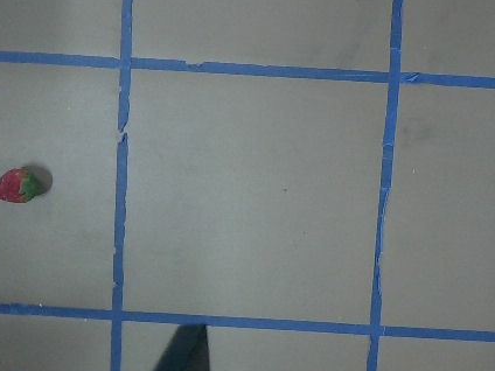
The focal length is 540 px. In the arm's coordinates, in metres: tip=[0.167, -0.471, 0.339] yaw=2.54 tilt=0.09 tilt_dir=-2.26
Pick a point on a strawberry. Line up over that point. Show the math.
Strawberry: pixel (16, 187)
Going straight down, the gripper lands at: (343, 195)
Offset right in the picture: about -0.283 m
Offset up in the picture: about 0.019 m
Picture right, in the arm's axes = (cos(yaw), sin(yaw)) = (cos(2.54), sin(2.54)) = (-0.824, 0.566)
Picture up, in the arm's axes = (-sin(yaw), cos(yaw)) = (-0.566, -0.824)
Move = offset right * picture right + offset up * picture up = -0.283 * (-0.824, 0.566) + 0.019 * (-0.566, -0.824) = (0.222, -0.176) m
Target = tip + move = (0.167, -0.471) + (0.222, -0.176) = (0.389, -0.647) m
Distance to move = sqrt(0.222^2 + (-0.176)^2) = 0.283 m
Already lined up (within 0.02 m)? 0.283 >= 0.02, so no
